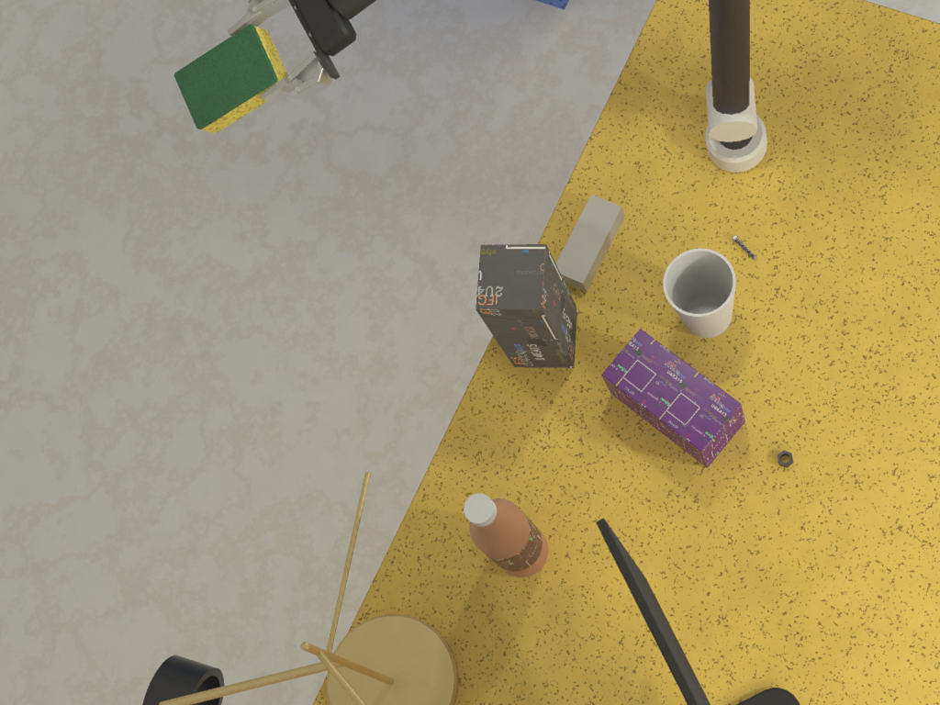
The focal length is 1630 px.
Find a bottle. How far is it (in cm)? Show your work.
Pixel: (506, 535)
Opposite edges: (484, 553), (523, 514)
Apparent span = √((523 - 484)² + (553 - 514)²) = 55 px
Physical span ≈ 5.7 cm
Depth = focal length × physical span / apparent span = 1630 × 5.7 / 55 = 168.9 cm
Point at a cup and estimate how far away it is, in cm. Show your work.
Pixel: (701, 291)
Opposite edges: (693, 333), (703, 248)
Apparent span = √((703 - 693)² + (333 - 248)²) = 86 px
Physical span ≈ 10.0 cm
Depth = focal length × physical span / apparent span = 1630 × 10.0 / 86 = 189.5 cm
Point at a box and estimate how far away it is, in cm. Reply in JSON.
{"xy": [527, 305], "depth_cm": 168.9}
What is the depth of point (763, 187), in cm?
189.6
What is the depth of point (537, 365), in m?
1.883
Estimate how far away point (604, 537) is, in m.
1.392
